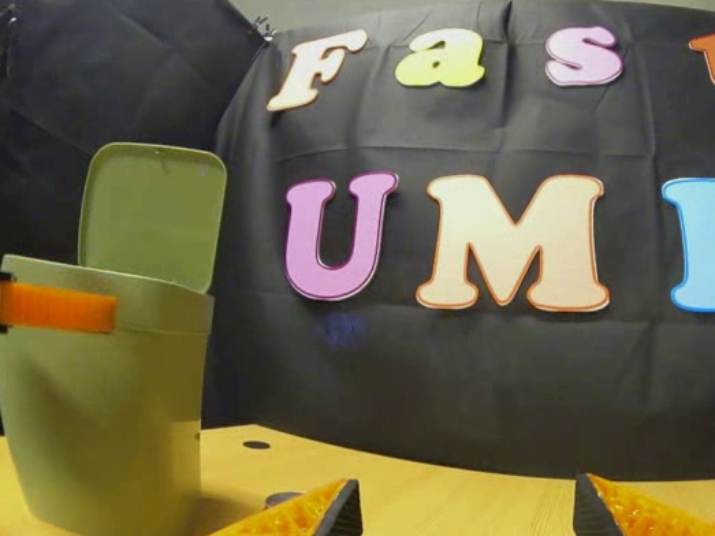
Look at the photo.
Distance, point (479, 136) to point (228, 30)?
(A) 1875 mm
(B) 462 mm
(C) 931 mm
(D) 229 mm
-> (C) 931 mm
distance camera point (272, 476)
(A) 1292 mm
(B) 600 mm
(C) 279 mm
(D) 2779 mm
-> (B) 600 mm
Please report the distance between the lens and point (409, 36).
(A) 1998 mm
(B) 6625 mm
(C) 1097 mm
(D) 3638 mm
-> (C) 1097 mm
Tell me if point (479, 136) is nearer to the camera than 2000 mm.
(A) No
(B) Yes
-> (B) Yes
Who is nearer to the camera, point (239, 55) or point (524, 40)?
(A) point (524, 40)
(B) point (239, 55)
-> (A) point (524, 40)
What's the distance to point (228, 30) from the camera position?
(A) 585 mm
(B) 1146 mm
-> (B) 1146 mm
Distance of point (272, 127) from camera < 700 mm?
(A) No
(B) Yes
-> (A) No
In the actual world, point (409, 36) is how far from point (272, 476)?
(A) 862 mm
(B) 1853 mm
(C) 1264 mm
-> (C) 1264 mm
